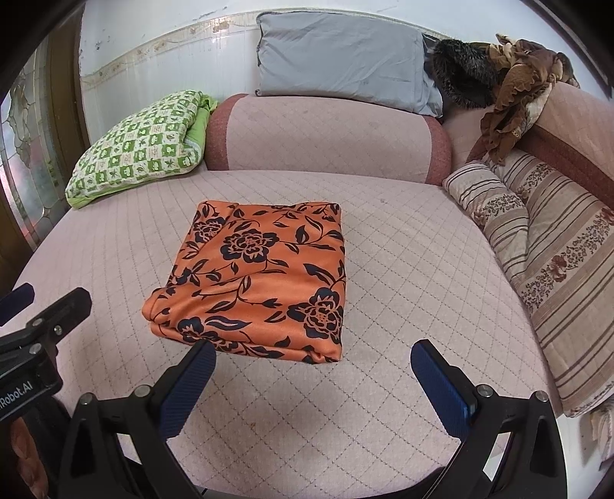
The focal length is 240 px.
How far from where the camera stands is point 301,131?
0.617 metres

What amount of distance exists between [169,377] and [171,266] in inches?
13.27

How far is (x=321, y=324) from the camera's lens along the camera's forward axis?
0.817 ft

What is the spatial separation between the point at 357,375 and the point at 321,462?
0.110 metres

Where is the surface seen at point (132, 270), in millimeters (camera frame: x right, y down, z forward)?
(-321, 1, 342)

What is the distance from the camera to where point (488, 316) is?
1.025ft

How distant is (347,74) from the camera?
22.75 inches

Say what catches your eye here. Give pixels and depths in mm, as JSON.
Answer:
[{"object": "pink quilted seat", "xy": [403, 276], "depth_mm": 369}]

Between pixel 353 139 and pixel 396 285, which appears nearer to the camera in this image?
pixel 396 285

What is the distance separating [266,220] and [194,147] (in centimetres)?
46.0

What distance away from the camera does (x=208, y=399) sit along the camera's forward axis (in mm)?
217

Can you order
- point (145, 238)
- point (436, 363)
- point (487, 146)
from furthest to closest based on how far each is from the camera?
1. point (487, 146)
2. point (145, 238)
3. point (436, 363)

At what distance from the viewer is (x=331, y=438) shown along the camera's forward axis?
0.199 meters

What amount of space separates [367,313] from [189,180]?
603 mm

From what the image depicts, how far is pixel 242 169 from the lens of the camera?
68.3 cm

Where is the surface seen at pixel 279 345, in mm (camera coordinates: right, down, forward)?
(-33, 81, 242)

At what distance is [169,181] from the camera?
59.2 cm
